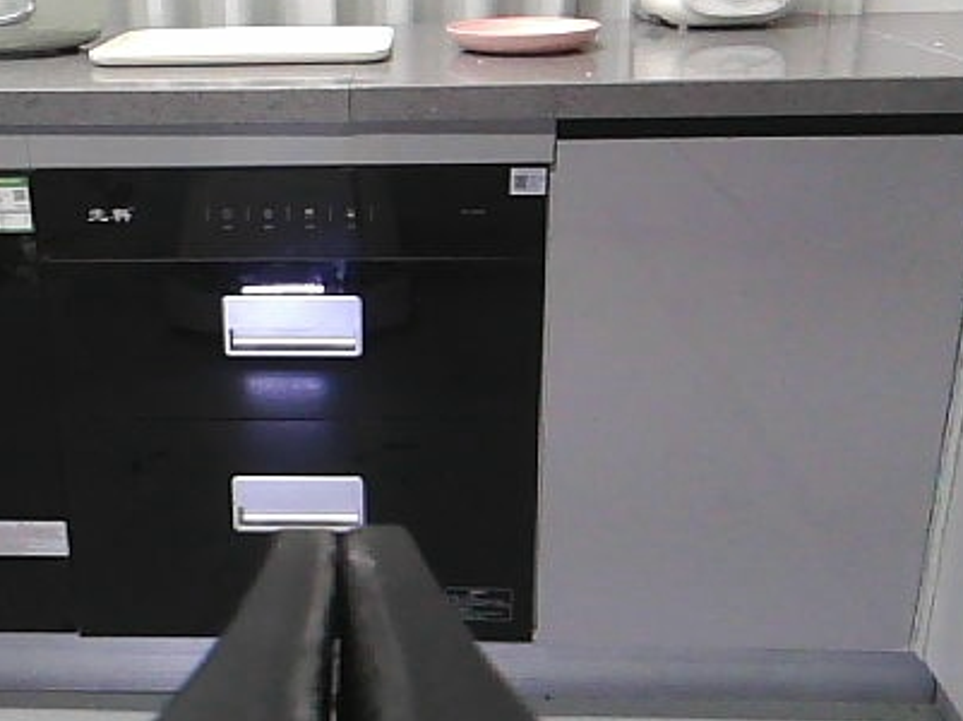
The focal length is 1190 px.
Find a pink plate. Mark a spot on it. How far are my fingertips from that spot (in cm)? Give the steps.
Where the fingertips would meet: at (343, 618), depth ≈ 12.0 cm
Pink plate: at (512, 32), depth ≈ 159.2 cm
Ahead = object depth - fingertip depth = 159.2 - 12.0 = 147.2 cm
Right of the fingertips ≈ 22.7 cm
Down from the fingertips ≈ -41.6 cm
Straight-line distance = √(ahead² + right² + down²) = √(147.2² + 22.7² + (-41.6)²) = 154.6 cm
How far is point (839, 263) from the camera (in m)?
1.332
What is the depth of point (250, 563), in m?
1.525
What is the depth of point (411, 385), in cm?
142.3
